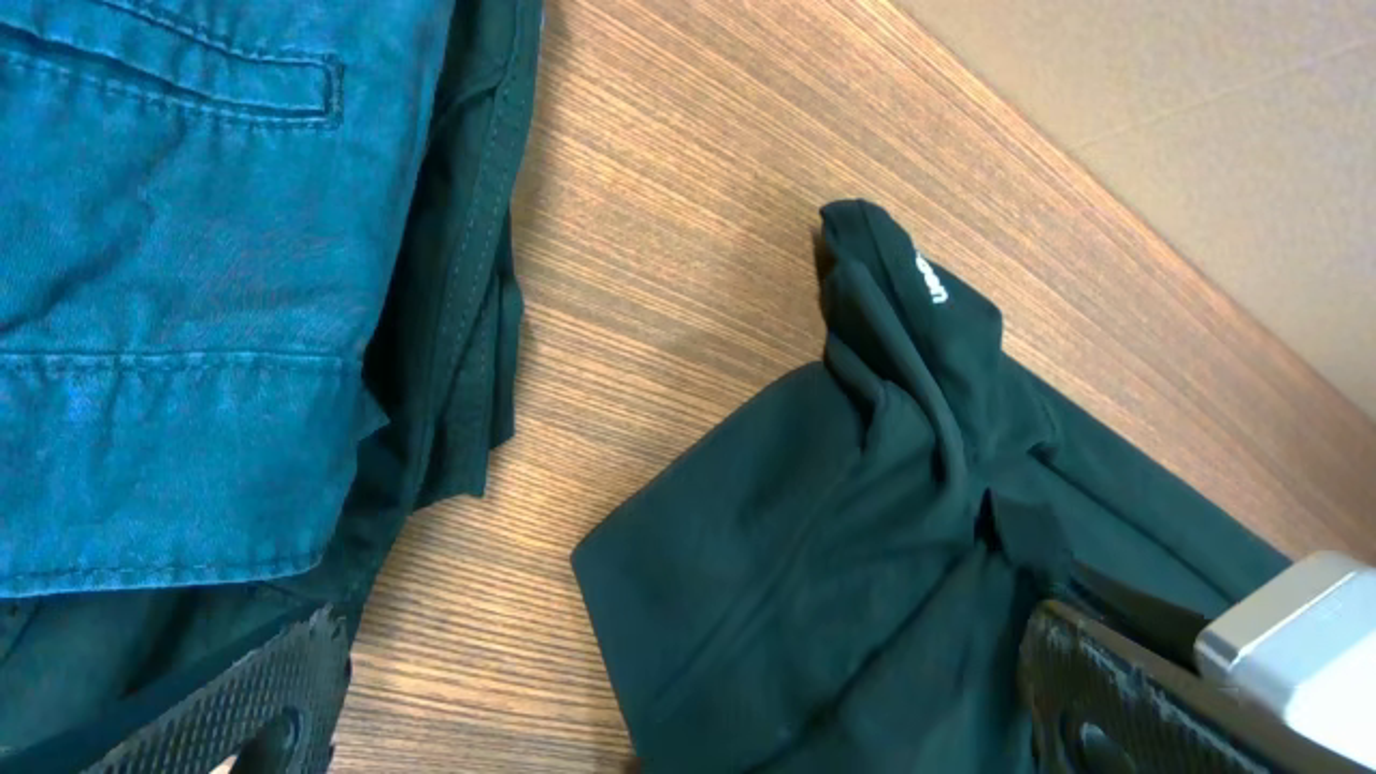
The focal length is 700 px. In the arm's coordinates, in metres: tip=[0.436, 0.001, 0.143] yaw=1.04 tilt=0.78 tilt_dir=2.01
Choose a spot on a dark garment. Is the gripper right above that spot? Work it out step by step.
Dark garment: at (813, 579)
Spot straight below the gripper: (454, 557)
Error right in the picture: about 0.133 m
Error up in the picture: about -0.011 m
Picture right, in the arm's axes = (cos(yaw), sin(yaw)) = (cos(1.04), sin(1.04)) = (0.506, 0.862)
Picture up, in the arm's axes = (-sin(yaw), cos(yaw)) = (-0.862, 0.506)
Move = error right * picture right + error up * picture up = 0.133 * (0.506, 0.862) + (-0.011) * (-0.862, 0.506) = (0.077, 0.109) m
New position = tip + move = (0.436, 0.001) + (0.077, 0.109) = (0.513, 0.110) m
Length of the move = sqrt(0.077^2 + 0.109^2) = 0.133 m
Lined up (within 0.02 m)? 0.133 >= 0.02, so no
